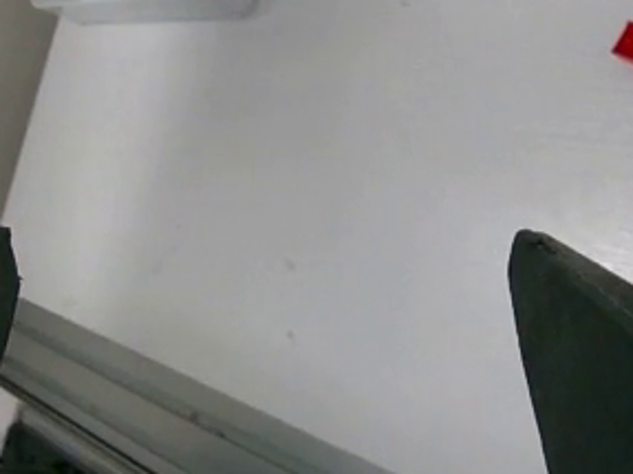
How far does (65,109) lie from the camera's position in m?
0.737

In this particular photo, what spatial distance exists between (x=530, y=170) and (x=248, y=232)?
0.641 ft

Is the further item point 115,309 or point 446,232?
point 115,309

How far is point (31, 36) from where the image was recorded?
2.711 ft

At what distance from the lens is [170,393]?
559 millimetres

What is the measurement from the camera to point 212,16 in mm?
591

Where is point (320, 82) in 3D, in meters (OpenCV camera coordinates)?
(0.002, -0.092, 0.510)

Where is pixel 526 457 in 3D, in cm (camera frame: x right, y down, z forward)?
(8.7, 9.1, 37.4)

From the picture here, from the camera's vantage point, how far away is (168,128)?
0.615 meters

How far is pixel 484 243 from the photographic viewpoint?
40.9cm

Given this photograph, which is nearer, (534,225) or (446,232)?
(534,225)

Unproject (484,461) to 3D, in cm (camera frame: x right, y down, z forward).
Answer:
(7.2, 9.6, 38.8)

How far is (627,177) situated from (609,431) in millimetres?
278

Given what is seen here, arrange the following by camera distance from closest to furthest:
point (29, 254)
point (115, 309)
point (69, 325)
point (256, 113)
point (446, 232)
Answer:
point (446, 232)
point (256, 113)
point (115, 309)
point (69, 325)
point (29, 254)

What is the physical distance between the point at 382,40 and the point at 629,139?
6.43 inches

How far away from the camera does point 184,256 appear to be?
57.2 centimetres

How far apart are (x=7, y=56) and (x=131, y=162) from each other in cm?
26.2

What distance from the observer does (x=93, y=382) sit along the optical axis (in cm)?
63.1

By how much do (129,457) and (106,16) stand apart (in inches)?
13.62

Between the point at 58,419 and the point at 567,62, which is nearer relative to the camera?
the point at 567,62

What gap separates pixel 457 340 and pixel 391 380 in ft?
0.140

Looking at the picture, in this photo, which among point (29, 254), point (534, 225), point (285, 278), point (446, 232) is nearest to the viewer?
point (534, 225)

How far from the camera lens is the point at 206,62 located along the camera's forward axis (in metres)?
0.599
